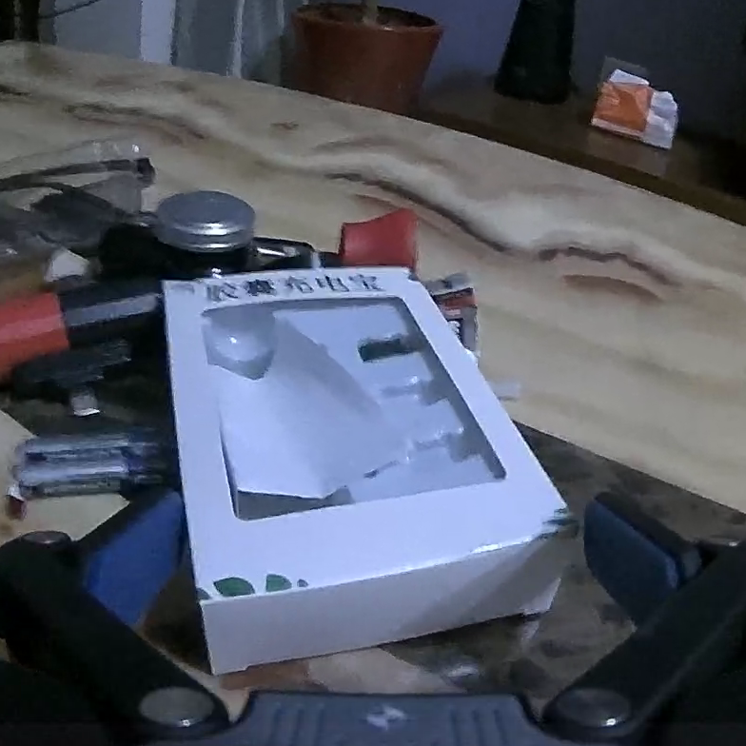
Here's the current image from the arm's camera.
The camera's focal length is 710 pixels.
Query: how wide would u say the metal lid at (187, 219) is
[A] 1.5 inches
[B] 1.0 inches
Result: A
